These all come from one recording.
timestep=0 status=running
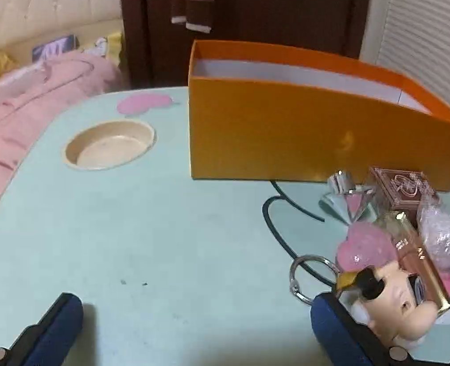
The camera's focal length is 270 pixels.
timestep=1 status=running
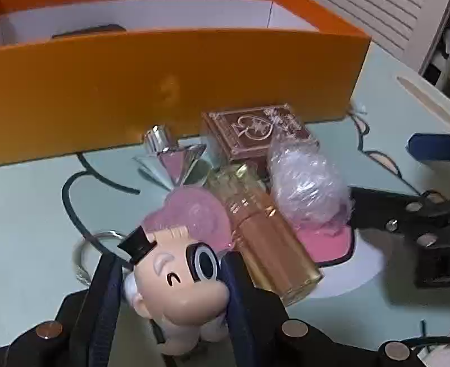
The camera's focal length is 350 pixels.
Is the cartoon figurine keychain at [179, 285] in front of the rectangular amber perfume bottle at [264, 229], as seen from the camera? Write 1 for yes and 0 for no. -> 1
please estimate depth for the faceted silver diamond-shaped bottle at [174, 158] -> Estimated at 0.157 meters.
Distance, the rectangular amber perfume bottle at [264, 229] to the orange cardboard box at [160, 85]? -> Somewhere around 0.085 meters.
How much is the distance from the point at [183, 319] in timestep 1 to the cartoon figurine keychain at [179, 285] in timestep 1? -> Approximately 0.010 meters.
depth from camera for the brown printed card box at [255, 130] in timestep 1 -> It's about 0.180 meters away.
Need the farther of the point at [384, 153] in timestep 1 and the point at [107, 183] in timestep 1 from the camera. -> The more distant is the point at [384, 153] in timestep 1.
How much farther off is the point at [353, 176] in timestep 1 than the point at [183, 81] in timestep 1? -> 0.035 meters more distance.
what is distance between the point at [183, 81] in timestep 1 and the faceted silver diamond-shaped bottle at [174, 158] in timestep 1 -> It's about 0.041 meters.
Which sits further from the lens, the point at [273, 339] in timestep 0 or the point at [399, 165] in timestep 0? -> The point at [399, 165] in timestep 0 is further away.
